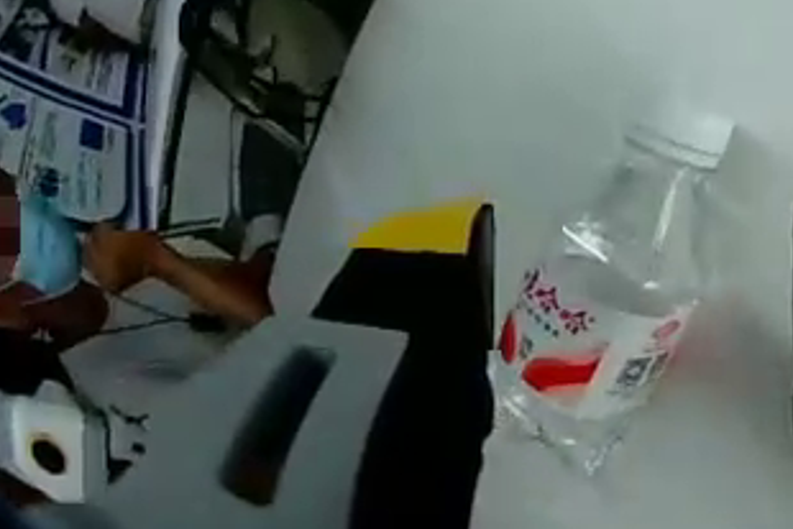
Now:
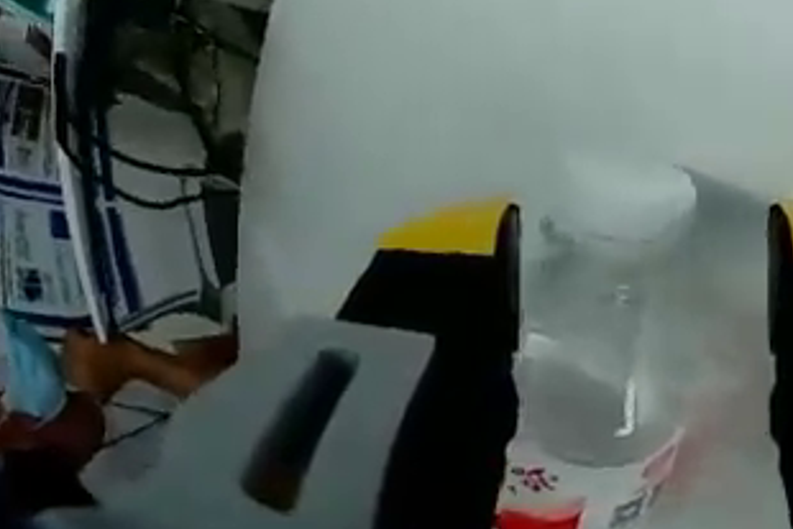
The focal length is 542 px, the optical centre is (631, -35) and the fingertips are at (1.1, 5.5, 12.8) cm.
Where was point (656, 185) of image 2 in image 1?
[708, 119]
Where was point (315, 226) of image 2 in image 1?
[387, 161]
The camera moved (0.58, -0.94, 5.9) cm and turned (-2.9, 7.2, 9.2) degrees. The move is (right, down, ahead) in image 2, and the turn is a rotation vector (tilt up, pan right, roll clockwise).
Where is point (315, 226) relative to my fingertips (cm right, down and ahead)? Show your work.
Same point in image 1: (387, 161)
Lens distortion: too large to triangulate
Depth ≈ 22.9 cm
Right of the camera ≈ -17.0 cm
Down from the camera ≈ 14.1 cm
Offset = (right, down, depth) - fingertips = (-17.0, 14.1, 22.9) - (1.1, 5.5, 12.8) = (-18.1, 8.6, 10.1) cm
Between the fingers? no
